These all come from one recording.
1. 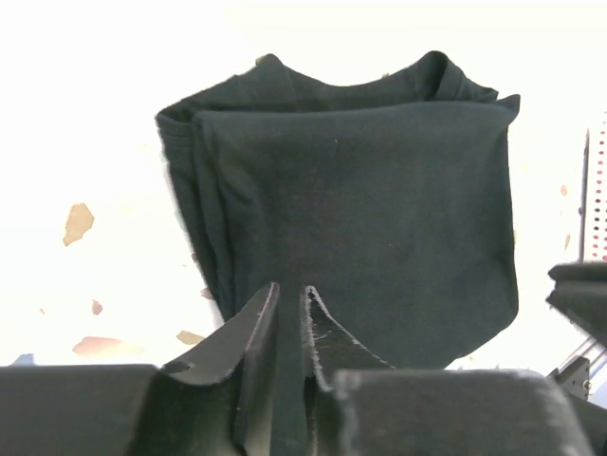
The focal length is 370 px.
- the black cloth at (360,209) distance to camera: 227 mm
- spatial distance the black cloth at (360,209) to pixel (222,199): 87 mm
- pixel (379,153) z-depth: 222 mm
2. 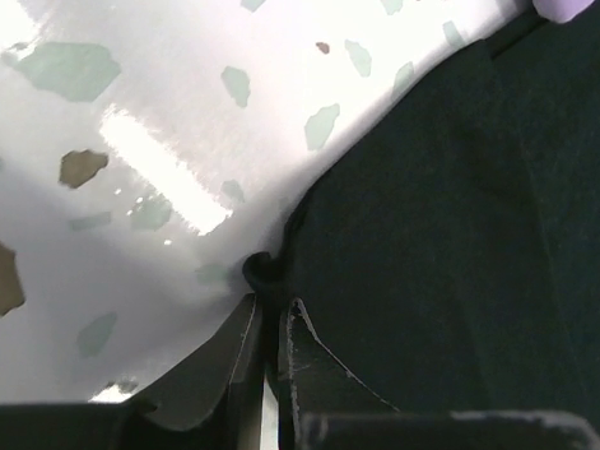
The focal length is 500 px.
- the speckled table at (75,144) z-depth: 122 mm
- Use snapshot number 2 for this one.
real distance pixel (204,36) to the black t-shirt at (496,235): 139 mm
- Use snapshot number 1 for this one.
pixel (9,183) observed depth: 145 mm
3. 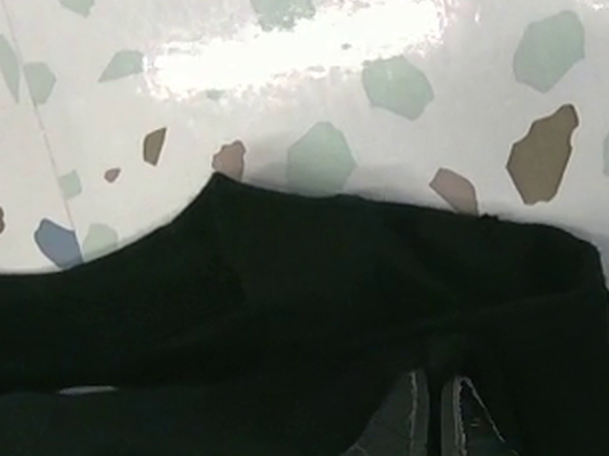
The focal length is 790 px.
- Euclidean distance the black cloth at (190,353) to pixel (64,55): 76 mm
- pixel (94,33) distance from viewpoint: 195 mm
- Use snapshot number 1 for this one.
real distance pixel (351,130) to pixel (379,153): 27 mm
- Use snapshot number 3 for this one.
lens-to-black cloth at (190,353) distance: 197 mm
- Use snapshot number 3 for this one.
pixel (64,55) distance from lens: 201 mm
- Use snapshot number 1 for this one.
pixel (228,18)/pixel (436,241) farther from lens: pixel (436,241)
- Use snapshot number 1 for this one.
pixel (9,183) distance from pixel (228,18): 124 mm
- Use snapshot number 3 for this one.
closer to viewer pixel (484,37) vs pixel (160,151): pixel (484,37)
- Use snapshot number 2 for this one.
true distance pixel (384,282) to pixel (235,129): 77 mm
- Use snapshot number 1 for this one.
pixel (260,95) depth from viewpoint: 194 mm
